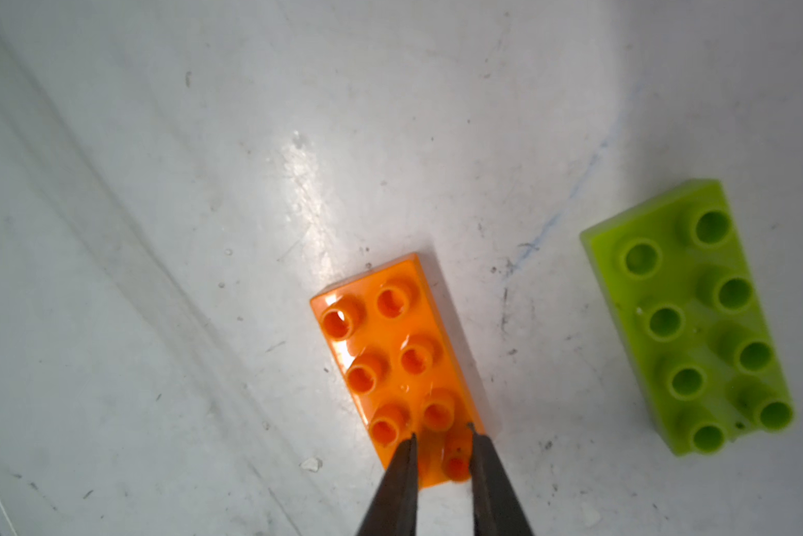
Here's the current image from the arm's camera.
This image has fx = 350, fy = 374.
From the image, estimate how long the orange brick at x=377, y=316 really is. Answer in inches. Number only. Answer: 2.4
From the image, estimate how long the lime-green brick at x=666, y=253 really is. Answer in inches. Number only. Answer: 2.5
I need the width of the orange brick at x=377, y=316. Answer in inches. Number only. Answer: 1.2
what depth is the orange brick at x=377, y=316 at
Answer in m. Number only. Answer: 0.094
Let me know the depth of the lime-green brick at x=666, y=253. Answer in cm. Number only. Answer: 8.4
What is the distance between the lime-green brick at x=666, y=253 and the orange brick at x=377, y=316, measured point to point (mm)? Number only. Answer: 74
